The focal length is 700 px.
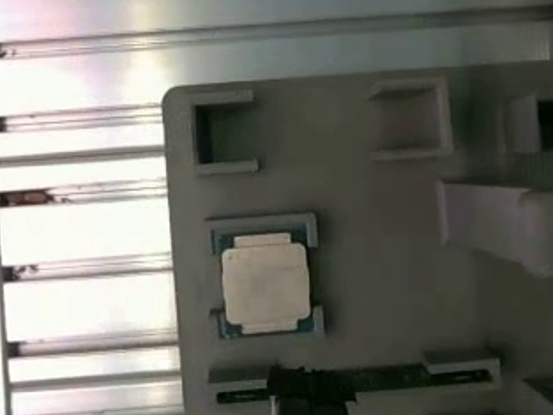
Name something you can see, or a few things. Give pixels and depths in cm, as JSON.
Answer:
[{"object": "cpu", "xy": [267, 283], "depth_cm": 35.6}]

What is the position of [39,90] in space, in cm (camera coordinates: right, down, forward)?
(-12.6, -6.2, 36.6)

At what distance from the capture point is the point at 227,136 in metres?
0.36

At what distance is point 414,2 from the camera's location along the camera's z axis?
0.37 metres

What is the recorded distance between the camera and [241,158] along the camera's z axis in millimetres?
366

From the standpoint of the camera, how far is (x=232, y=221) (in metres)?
0.36

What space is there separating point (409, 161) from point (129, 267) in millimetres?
158

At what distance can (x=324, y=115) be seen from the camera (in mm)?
366

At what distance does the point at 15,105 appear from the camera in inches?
14.40

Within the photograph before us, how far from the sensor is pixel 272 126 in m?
0.36

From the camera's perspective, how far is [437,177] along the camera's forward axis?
0.37 m

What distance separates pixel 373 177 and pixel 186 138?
10.0 centimetres

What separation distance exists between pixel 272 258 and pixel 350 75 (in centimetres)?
10.4

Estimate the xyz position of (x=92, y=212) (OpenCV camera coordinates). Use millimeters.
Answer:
(-97, 2, 371)

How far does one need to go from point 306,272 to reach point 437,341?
0.268ft
